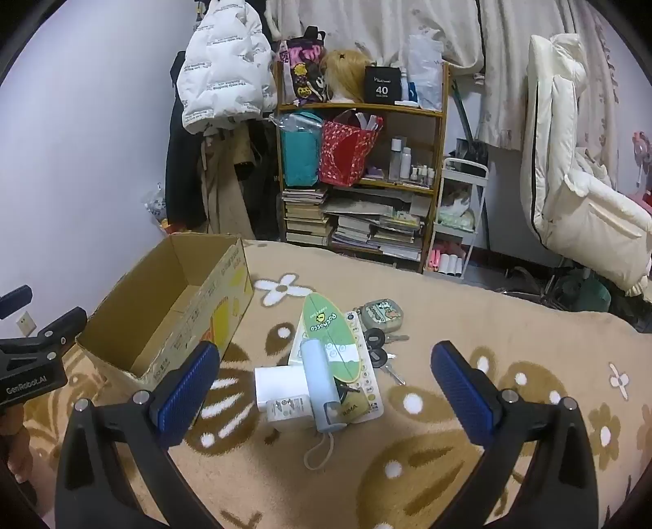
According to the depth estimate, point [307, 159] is 94.3 cm from the camera.
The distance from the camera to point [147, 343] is 30.4 cm.
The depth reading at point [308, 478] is 18.5 cm.
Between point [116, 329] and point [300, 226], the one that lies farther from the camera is point [300, 226].
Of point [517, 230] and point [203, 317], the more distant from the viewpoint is point [517, 230].
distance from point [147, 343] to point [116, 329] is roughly 6.6 cm
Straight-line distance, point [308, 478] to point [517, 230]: 144.3 cm.
